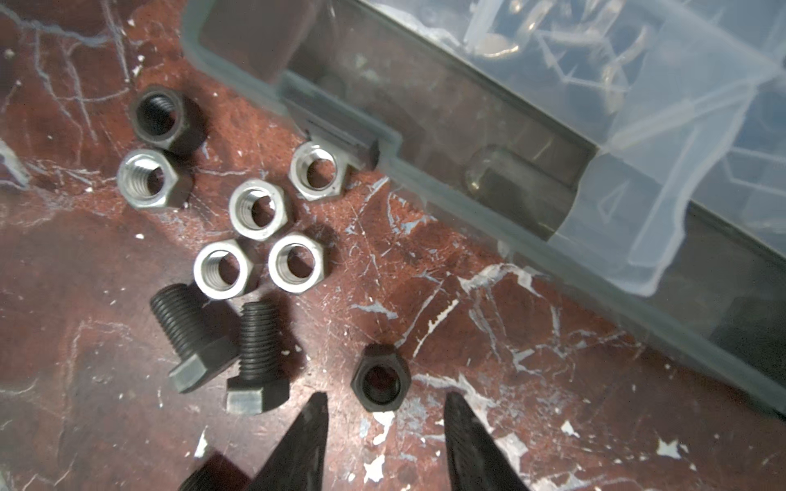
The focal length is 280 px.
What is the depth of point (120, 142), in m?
0.129
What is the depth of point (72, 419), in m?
0.131
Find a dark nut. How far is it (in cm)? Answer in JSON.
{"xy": [380, 384], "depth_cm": 12.6}
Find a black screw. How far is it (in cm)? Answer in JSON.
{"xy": [206, 350], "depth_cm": 11.0}
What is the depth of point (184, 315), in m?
0.116
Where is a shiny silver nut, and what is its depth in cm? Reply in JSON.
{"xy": [140, 164], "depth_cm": 12.0}
